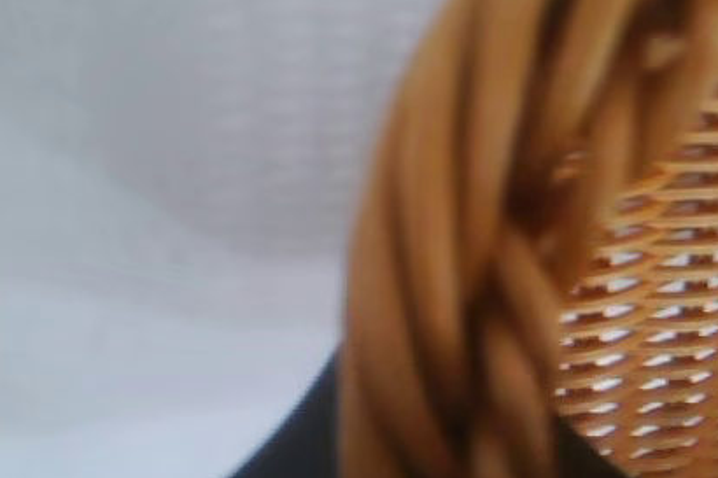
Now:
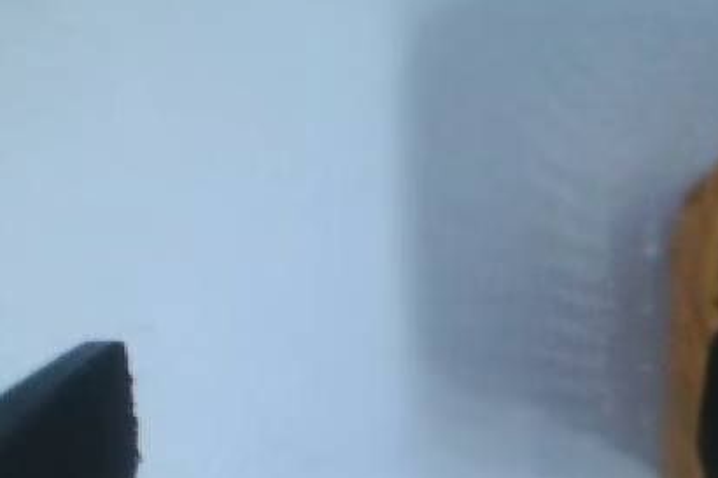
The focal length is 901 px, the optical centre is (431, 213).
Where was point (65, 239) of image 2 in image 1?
out of view
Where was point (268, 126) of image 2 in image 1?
out of view
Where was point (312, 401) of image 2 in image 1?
out of view
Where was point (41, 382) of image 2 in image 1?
on the gripper
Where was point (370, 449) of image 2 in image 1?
out of view
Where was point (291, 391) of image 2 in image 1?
out of view
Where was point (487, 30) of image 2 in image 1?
out of view
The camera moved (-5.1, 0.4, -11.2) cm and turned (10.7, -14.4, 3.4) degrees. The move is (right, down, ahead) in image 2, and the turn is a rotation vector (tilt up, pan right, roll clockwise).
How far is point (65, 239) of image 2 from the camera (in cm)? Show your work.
In image 1: out of view, so can't triangulate
Depth ~ 28.2 cm
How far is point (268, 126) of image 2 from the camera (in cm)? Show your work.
In image 1: out of view, so can't triangulate
Depth ~ 28.4 cm
